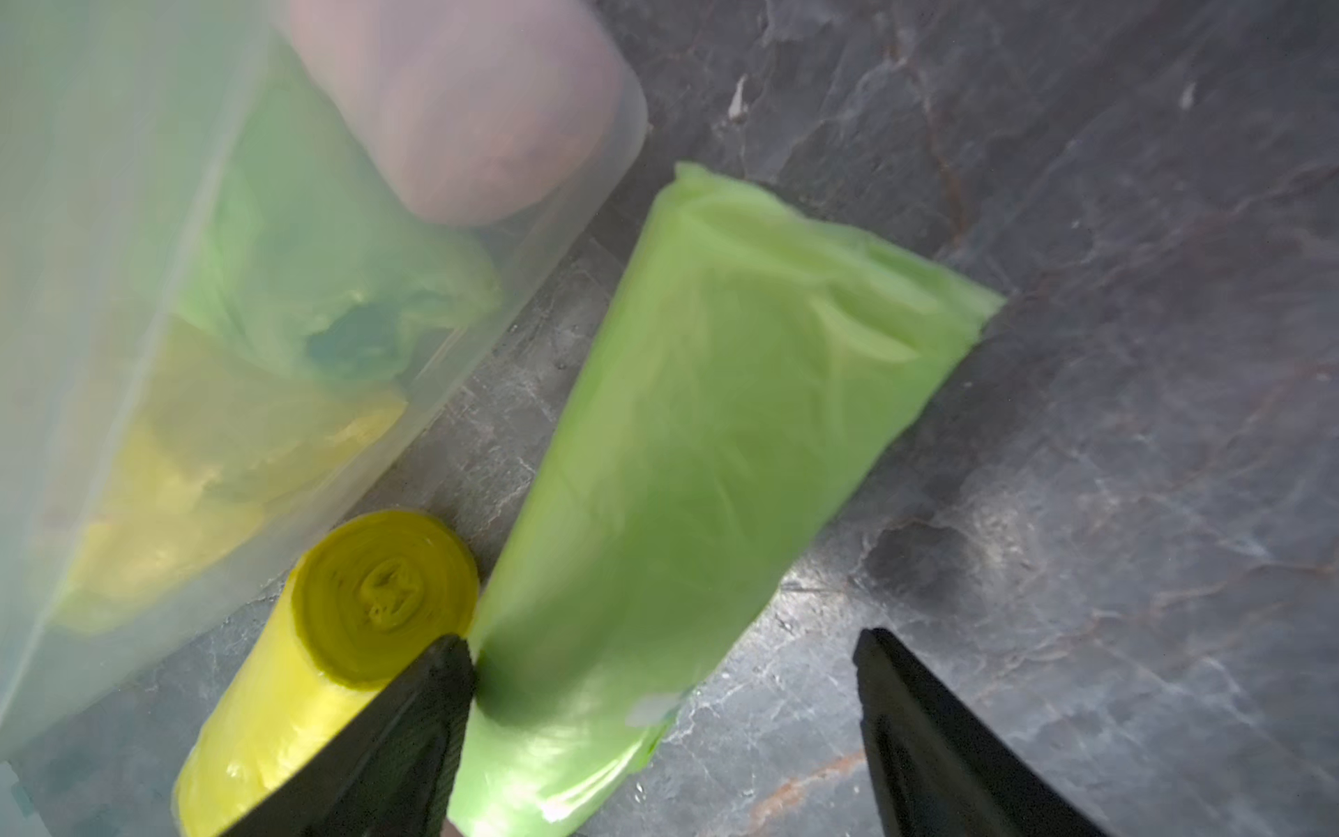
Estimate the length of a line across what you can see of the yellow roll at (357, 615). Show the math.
Actual size ≈ 11.4 cm
Edge pixels: (188, 755), (455, 535)
Size in pixels = √((455 − 188)² + (755 − 535)²) = 346 px
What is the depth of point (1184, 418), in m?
0.085
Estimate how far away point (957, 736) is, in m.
0.068
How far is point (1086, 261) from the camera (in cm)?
8.5
